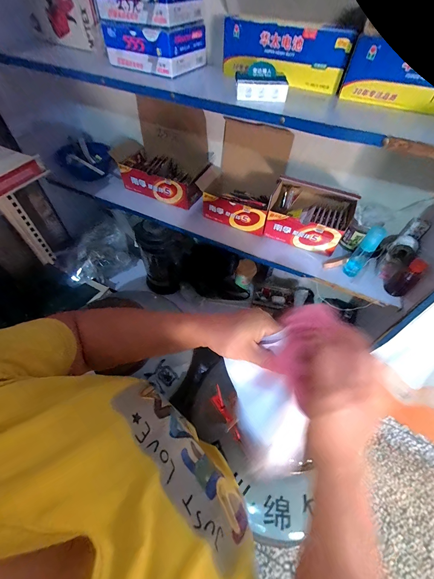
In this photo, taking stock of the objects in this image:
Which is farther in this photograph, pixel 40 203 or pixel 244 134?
pixel 40 203

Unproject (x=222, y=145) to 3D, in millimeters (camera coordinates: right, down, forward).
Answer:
(17, -425, 724)

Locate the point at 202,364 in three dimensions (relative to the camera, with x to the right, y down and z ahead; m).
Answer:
(-0.037, 0.193, 0.632)

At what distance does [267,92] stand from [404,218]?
0.462 m

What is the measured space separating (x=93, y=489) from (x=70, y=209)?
894mm

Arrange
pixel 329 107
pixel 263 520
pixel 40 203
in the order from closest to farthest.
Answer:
1. pixel 263 520
2. pixel 329 107
3. pixel 40 203

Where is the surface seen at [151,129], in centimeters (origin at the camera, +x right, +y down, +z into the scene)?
(-20.9, -51.5, 79.1)

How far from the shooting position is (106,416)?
0.224 metres

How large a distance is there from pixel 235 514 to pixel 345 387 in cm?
16.4

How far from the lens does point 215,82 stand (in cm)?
67.7

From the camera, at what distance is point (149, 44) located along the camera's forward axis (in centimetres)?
50.6

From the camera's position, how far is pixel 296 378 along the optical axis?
27.7 cm

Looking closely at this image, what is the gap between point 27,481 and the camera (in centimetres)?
15.7

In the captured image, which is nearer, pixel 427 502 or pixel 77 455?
pixel 77 455

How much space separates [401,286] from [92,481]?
68.2cm

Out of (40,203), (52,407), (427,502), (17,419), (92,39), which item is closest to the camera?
(17,419)

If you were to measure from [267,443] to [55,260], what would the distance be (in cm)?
96.8

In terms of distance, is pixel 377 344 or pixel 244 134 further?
pixel 244 134

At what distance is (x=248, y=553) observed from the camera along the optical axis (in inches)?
8.90

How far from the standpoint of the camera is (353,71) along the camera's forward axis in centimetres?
43.4

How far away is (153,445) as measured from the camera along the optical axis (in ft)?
0.765

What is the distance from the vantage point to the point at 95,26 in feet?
2.064

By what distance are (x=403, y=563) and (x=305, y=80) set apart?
1.679 metres
